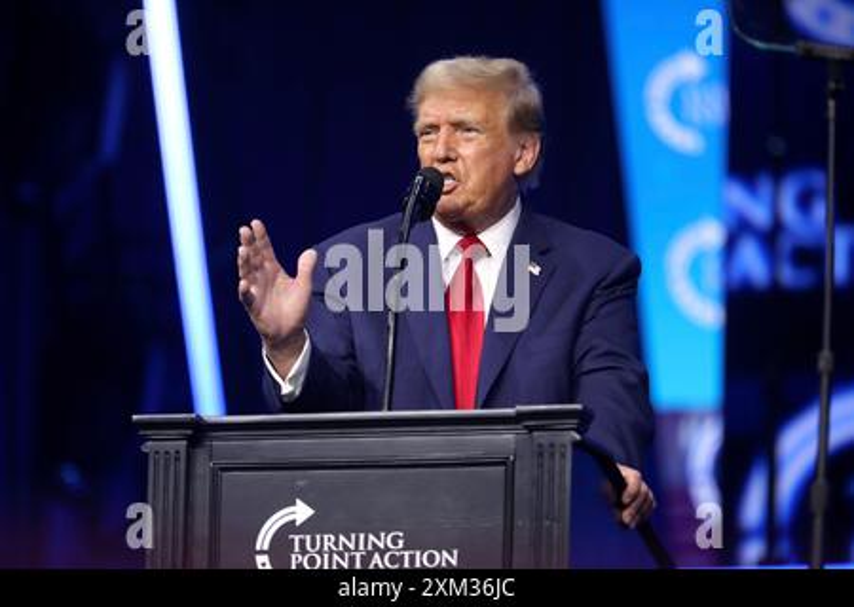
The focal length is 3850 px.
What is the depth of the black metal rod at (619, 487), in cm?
808.6
